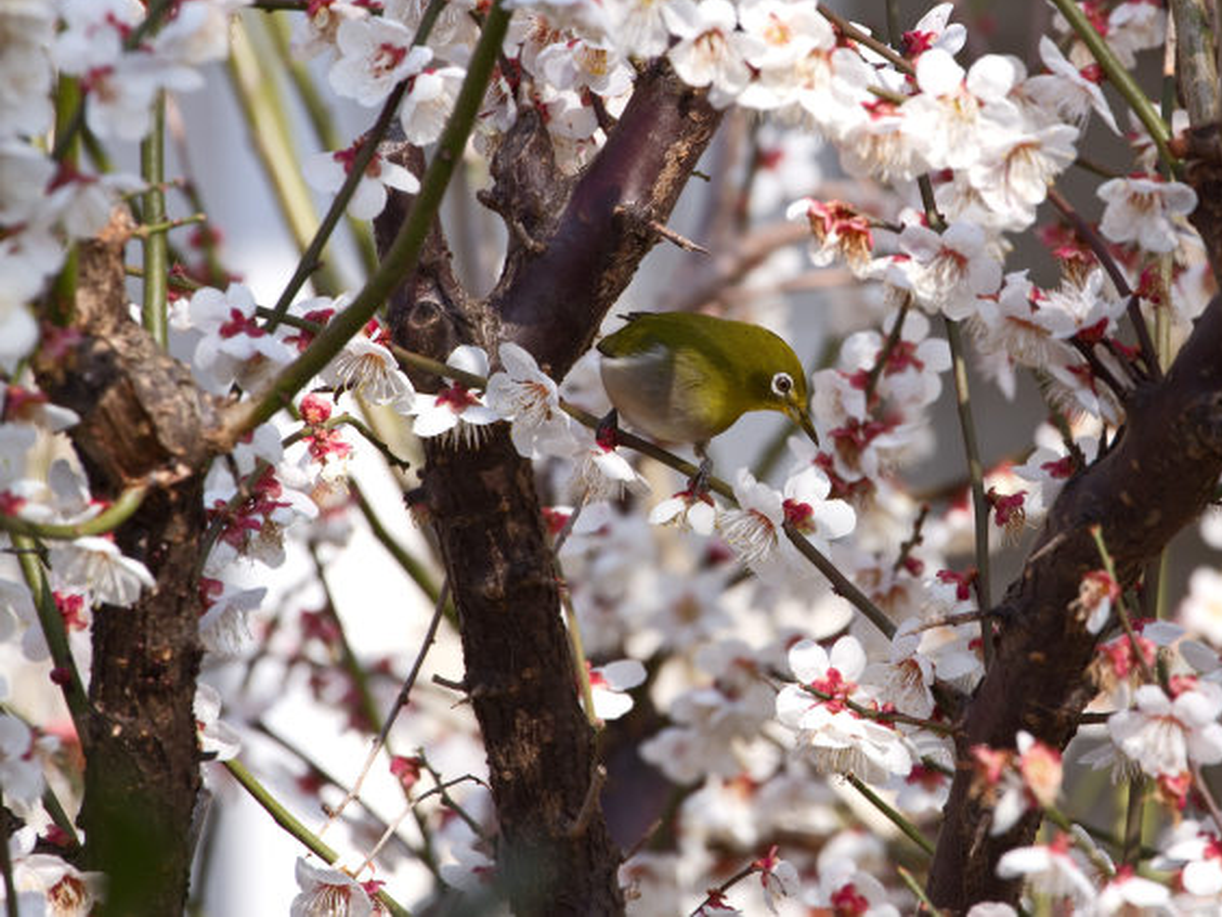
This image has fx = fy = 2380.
Query: How far away does the tree branch near (1134, 532) sit from the point where this was shot?
(A) 1.18 m
(B) 1.93 m
(C) 0.73 m
Result: C
Query: What is the distance between the thin twig near (395, 707) and the tree branch near (1134, 532), measured point to point?
(A) 0.24 m
(B) 0.05 m
(C) 0.03 m
(D) 0.12 m
Result: A
Query: Work out how far the green twig near (971, 480) is from the camera's viewpoint.
(A) 0.80 m
(B) 0.40 m
Result: A
Query: Between the thin twig near (395, 707) and the bird near (698, 378), what's closest to the camera?
(A) the thin twig
(B) the bird
Result: A
Query: How far does the camera sit from point (250, 341)?
(A) 0.70 m
(B) 0.34 m
Result: A
Query: Given point (644, 16) and point (642, 781), return the one farther from the camera.
(A) point (644, 16)
(B) point (642, 781)
Result: B
Query: Let me know the depth of point (68, 343).
(A) 0.32 m
(B) 0.16 m
(C) 0.63 m
Result: C
Query: From the green twig near (971, 480), how far is the bird near (698, 378)?
(A) 0.06 m
(B) 0.12 m
(C) 0.24 m
(D) 0.49 m
Result: C
